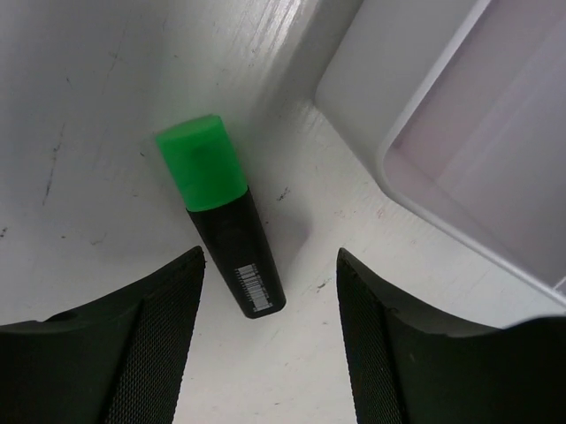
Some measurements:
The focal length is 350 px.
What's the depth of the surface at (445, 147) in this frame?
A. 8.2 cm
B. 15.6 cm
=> B
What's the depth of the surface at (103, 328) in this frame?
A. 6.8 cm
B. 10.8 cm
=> A
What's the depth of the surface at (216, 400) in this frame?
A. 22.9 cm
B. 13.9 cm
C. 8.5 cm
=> A
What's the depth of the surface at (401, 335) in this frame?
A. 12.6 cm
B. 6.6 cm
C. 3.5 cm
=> B
